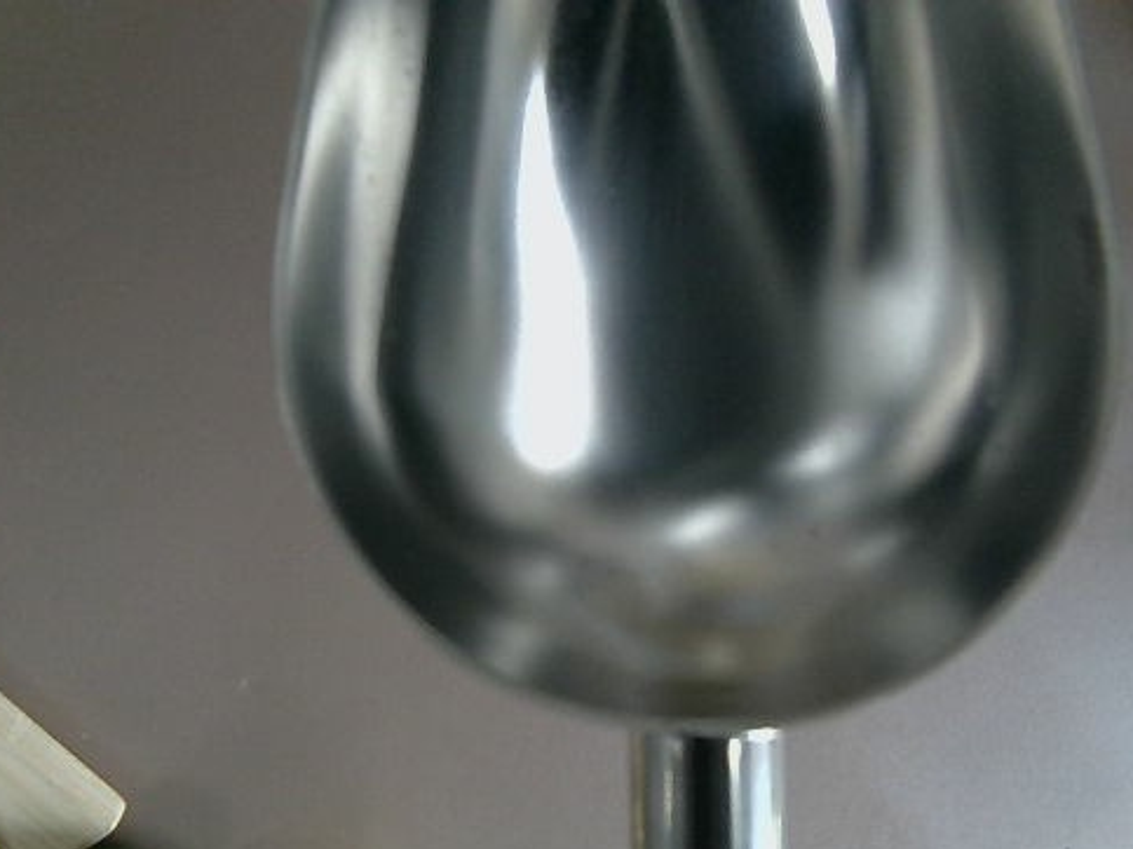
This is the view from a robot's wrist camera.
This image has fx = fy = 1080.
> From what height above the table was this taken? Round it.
35 cm
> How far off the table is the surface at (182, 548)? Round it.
0 cm
